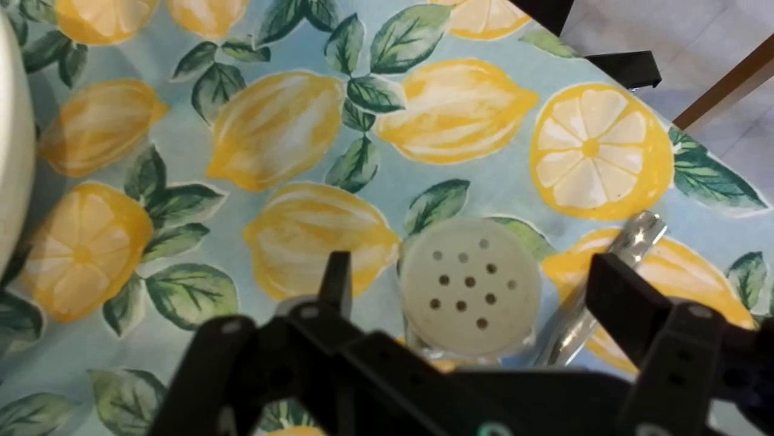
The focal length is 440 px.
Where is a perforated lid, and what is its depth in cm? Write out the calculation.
Pixel: (468, 270)
Endpoints: (401, 283), (540, 290)
Size in pixels = √((540 − 401)² + (290 − 283)²) = 139 px
Actual size ≈ 3.8 cm
Depth = focal length × actual size / size in pixels = 440 × 3.8 / 139 = 12.0 cm
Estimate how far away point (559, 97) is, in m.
0.247
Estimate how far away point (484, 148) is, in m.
0.243
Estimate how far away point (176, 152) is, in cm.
26.2
